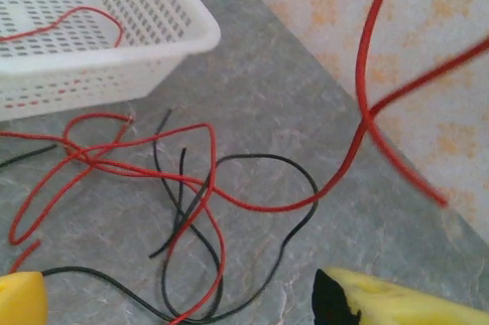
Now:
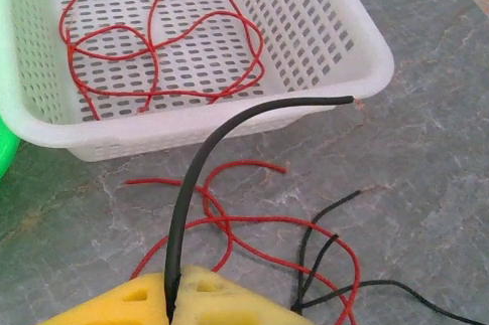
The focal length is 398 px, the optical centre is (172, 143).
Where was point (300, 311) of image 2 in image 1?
[175, 233]
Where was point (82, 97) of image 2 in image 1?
out of view
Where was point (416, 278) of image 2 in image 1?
[258, 201]
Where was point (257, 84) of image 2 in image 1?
hidden
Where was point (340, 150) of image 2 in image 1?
[192, 114]
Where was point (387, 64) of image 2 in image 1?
[214, 31]
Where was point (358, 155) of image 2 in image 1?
[206, 118]
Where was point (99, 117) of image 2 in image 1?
out of view
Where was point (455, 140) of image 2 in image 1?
[274, 106]
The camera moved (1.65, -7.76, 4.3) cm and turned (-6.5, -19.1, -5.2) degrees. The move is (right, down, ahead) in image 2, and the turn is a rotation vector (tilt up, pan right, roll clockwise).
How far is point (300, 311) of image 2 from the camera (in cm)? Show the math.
Same point in image 1: (175, 233)
Lens distortion: small
With the camera's turn undone = (175, 233) rotated by (6.5, 19.1, 5.2) degrees = (305, 196)
Shift in y = 196 − 311 = -115 px
Pixels from centre = 196 − 143 = 53 px
Depth = (focal length × move down − pixels from centre × move ahead) ÷ shift = (398 × (-7.76) − 53 × 4.3) ÷ (-115) = (-3088.48 − 227.9) ÷ (-115) = -3316.38 ÷ (-115) = 28.8 cm
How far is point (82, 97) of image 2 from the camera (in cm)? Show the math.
Same point in image 1: out of view, so can't triangulate
Depth ≈ 34.6 cm
